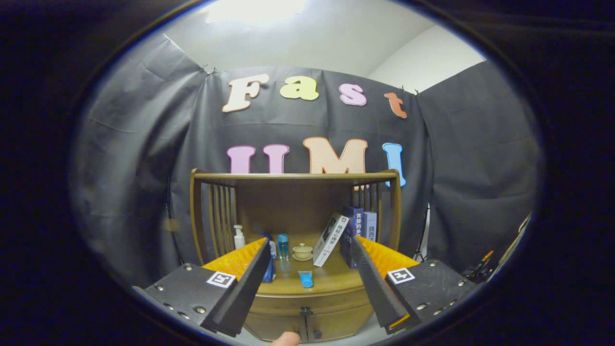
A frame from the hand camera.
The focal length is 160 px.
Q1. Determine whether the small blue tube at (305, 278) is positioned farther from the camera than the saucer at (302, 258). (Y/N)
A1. N

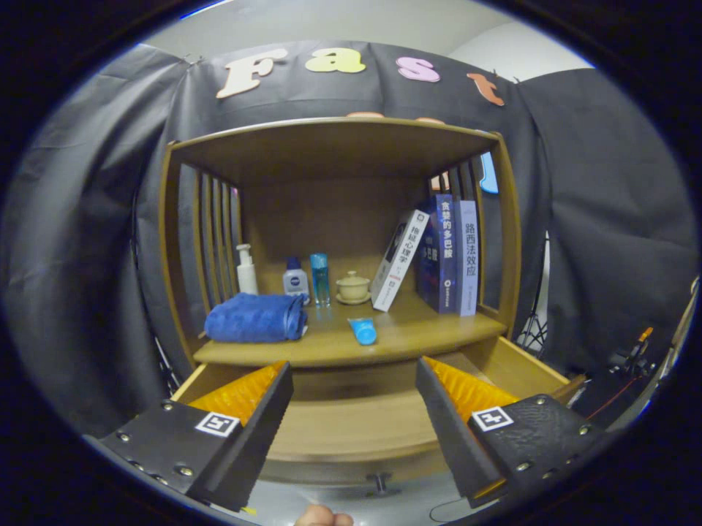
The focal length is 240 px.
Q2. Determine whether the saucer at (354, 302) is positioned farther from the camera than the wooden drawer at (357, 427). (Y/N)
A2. Y

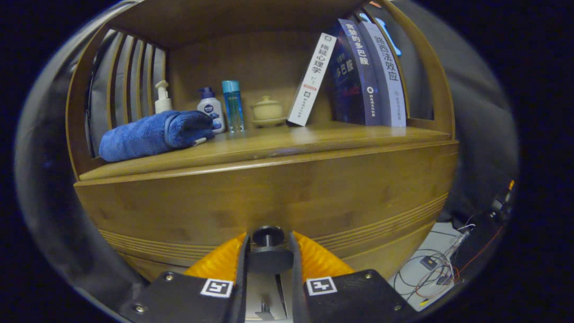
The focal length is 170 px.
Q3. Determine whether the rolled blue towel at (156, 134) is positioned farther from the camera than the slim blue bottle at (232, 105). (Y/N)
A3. N

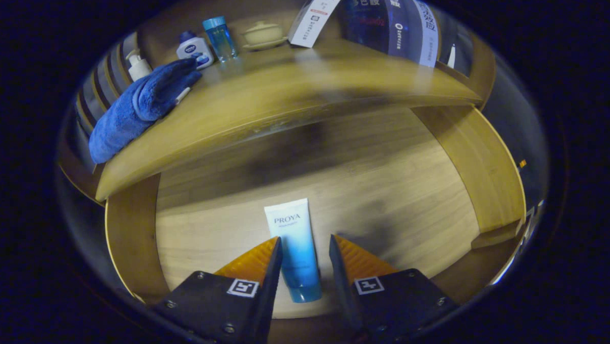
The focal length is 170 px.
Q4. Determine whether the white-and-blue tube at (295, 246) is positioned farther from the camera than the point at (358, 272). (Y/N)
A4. Y

